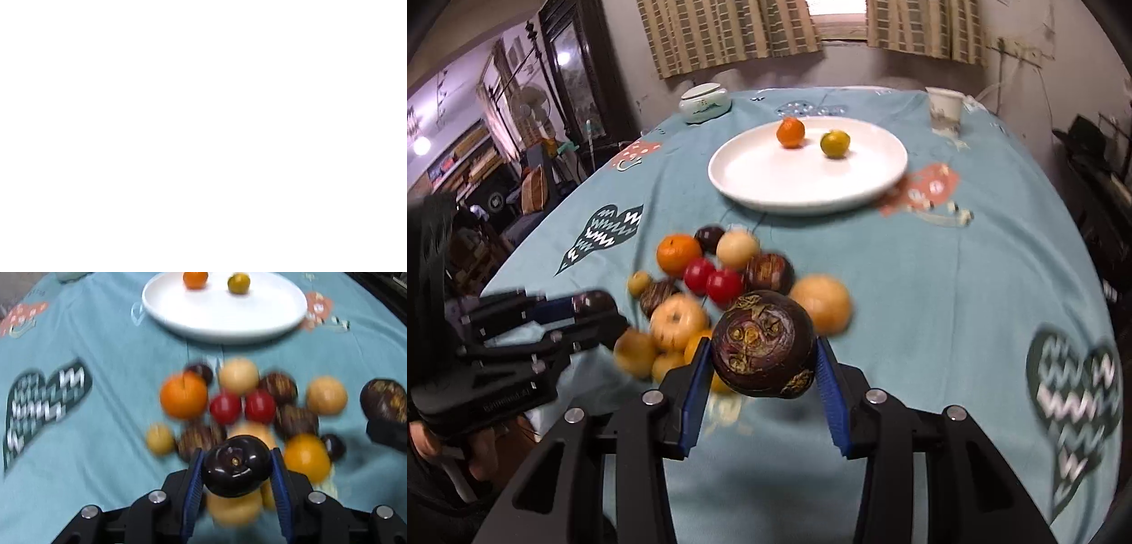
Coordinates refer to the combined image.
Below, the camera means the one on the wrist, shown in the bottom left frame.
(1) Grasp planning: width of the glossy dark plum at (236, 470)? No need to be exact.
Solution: My estimate is 4 cm.
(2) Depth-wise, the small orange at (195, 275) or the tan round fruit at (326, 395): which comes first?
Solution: The closer one is the tan round fruit.
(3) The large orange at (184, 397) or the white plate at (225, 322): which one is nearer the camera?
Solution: The large orange, by the look of it.
